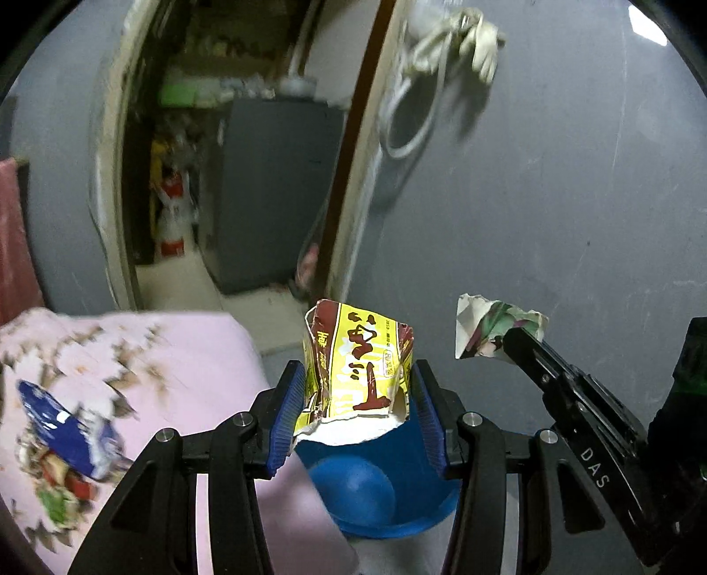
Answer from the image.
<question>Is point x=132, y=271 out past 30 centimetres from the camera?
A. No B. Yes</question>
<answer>B</answer>
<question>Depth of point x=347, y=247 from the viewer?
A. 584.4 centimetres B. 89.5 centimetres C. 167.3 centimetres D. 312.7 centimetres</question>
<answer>B</answer>
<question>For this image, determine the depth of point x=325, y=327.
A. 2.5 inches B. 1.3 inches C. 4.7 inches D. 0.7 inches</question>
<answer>C</answer>
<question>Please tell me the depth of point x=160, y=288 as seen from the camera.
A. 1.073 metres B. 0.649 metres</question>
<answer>A</answer>
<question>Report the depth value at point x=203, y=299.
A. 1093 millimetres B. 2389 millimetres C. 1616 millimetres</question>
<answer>A</answer>
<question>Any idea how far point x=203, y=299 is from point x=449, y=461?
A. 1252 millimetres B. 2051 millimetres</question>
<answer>A</answer>
